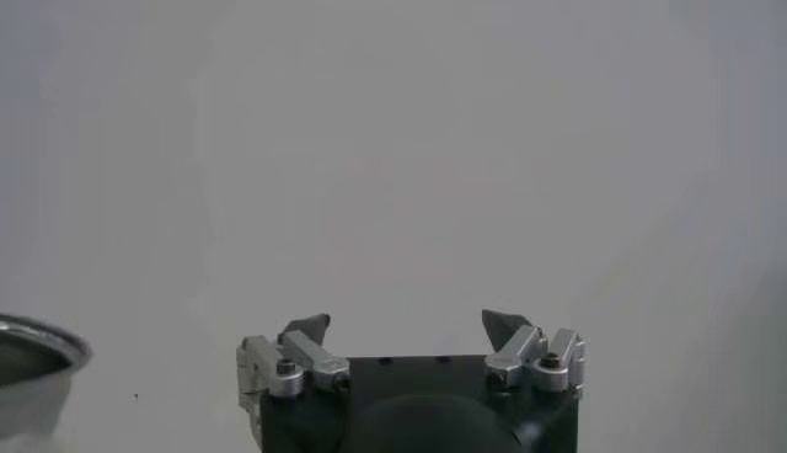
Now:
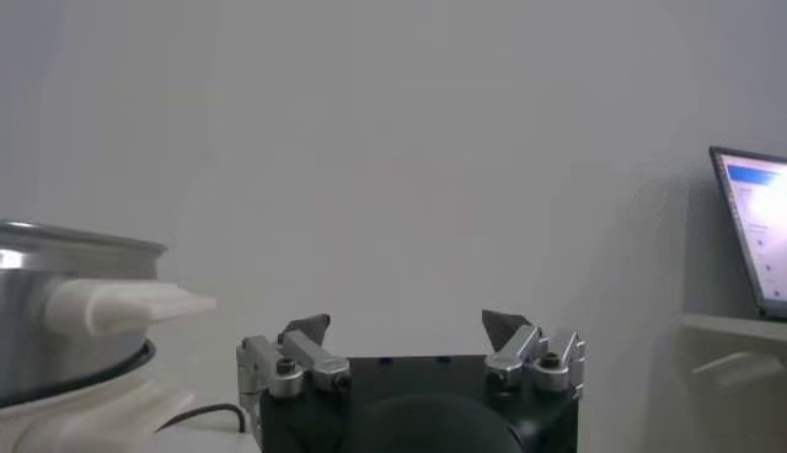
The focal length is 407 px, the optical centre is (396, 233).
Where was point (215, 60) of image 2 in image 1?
[239, 105]
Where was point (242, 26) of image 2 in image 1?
[272, 69]
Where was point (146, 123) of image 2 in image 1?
[158, 171]
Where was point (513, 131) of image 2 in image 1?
[582, 198]
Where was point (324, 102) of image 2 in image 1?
[353, 155]
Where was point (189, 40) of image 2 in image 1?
[214, 82]
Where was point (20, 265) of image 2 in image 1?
out of view
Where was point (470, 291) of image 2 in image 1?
hidden
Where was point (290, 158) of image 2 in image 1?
[309, 217]
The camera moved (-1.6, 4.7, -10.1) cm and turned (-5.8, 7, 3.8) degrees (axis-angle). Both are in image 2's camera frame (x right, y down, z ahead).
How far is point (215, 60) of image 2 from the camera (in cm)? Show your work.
In image 1: (239, 105)
Lens distortion: small
Corrected for the turn = (239, 105) rotated by (5.8, -7, -3.8) degrees = (161, 62)
Disparity in x = 161 - 215 = -54 px
Pixels from centre = 161 - 396 = -235 px
Depth = (focal length * move right - pixels from centre * move ahead) / disparity = (407 * (-1.6) - (-235) * (-10.1)) / (-54) = (-651.2 - 2373.5) / (-54) = -3024.7 / (-54) = 56.0 cm
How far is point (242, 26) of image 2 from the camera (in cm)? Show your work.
In image 1: (272, 69)
Lens distortion: small
Corrected for the turn = (272, 69) rotated by (5.8, -7, -3.8) degrees = (194, 21)
Disparity in x = 194 - 242 = -48 px
Pixels from centre = 194 - 396 = -202 px
Depth = (focal length * move right - pixels from centre * move ahead) / disparity = (407 * (-1.6) - (-202) * (-10.1)) / (-48) = (-651.2 - 2040.2) / (-48) = -2691.4 / (-48) = 56.1 cm
